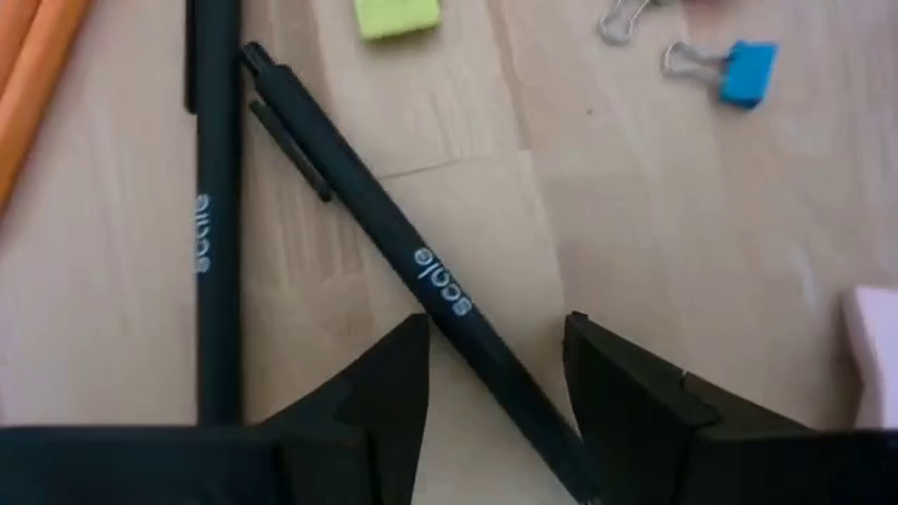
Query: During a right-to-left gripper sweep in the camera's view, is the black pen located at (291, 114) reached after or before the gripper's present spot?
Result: after
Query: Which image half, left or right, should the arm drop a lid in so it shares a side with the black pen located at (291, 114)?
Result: left
